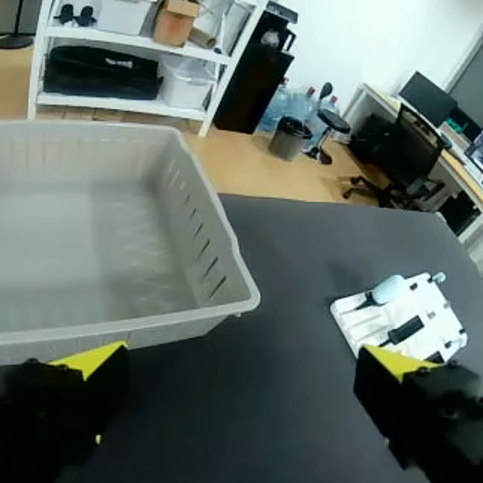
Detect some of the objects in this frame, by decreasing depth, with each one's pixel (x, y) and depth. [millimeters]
black bag: [374, 130], 2822 mm
computer monitor: [465, 126], 2440 mm
computer monitor: [422, 94], 2293 mm
black trash can: [290, 136], 2116 mm
black office chair: [411, 148], 1822 mm
white metal shelf: [159, 108], 1798 mm
white plastic container: [187, 82], 1776 mm
white metal shelf: [190, 50], 1516 mm
black bag: [80, 71], 1445 mm
white plastic tray: [443, 335], 423 mm

